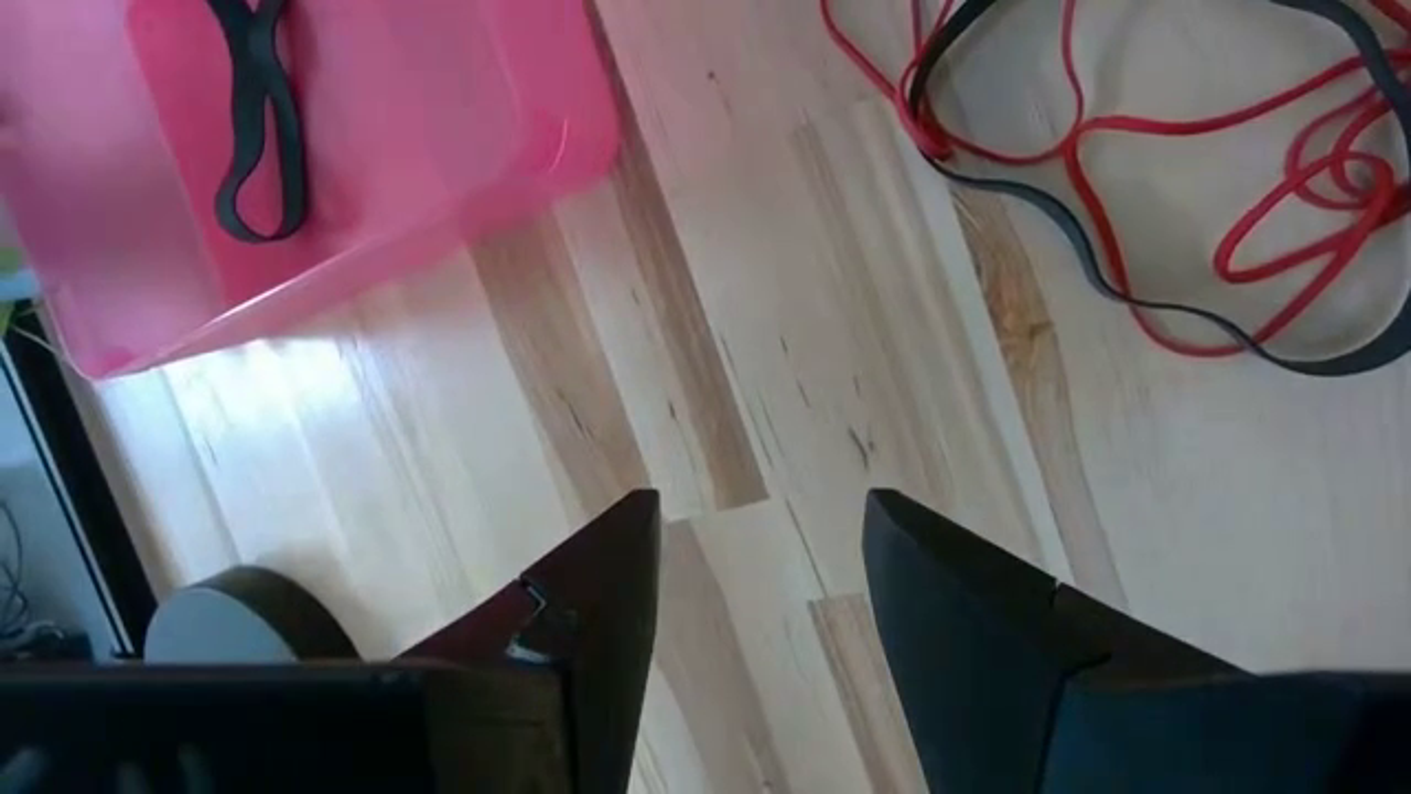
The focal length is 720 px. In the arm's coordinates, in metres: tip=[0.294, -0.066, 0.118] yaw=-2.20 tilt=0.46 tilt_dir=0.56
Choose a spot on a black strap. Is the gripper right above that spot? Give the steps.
Black strap: pixel (1363, 360)
Going straight down, the gripper lands at: (915, 395)
Offset right in the image ~ 0.109 m
Offset up in the image ~ 0.017 m
Image right, in the arm's axes = (cos(yaw), sin(yaw)) = (cos(-2.20), sin(-2.20)) = (-0.589, -0.808)
Image up, in the arm's axes = (-sin(yaw), cos(yaw)) = (0.808, -0.589)
Move = offset right * image right + offset up * image up = 0.109 * (-0.589, -0.808) + 0.017 * (0.808, -0.589) = (-0.050, -0.098) m
New position = tip + move = (0.294, -0.066) + (-0.050, -0.098) = (0.244, -0.164) m
Length of the move = sqrt((-0.050)**2 + (-0.098)**2) = 0.110 m
Lined up (within 0.02 m)? 0.110 >= 0.02, so no
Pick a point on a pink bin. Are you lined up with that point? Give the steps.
Pink bin: pixel (457, 113)
Going straight down, the gripper lands at: (915, 395)
Offset right in the image ~ -0.173 m
Offset up in the image ~ 0.099 m
Image right, in the arm's axes = (cos(yaw), sin(yaw)) = (cos(-2.20), sin(-2.20)) = (-0.589, -0.808)
Image up, in the arm's axes = (-sin(yaw), cos(yaw)) = (0.808, -0.589)
Move = offset right * image right + offset up * image up = -0.173 * (-0.589, -0.808) + 0.099 * (0.808, -0.589) = (0.182, 0.081) m
New position = tip + move = (0.294, -0.066) + (0.182, 0.081) = (0.476, 0.015) m
Length of the move = sqrt(0.182**2 + 0.081**2) = 0.199 m
Lined up (within 0.02 m)? 0.199 >= 0.02, so no
